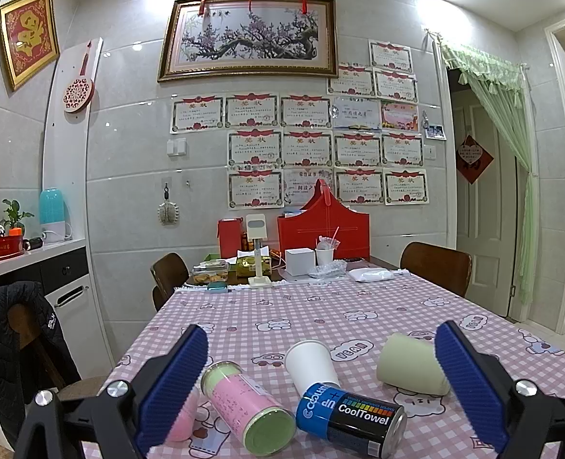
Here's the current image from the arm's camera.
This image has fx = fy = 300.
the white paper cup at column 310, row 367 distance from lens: 0.367 meters
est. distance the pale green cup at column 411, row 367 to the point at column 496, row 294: 2.315 meters
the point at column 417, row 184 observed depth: 1.547 meters
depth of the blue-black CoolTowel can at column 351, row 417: 0.252 meters
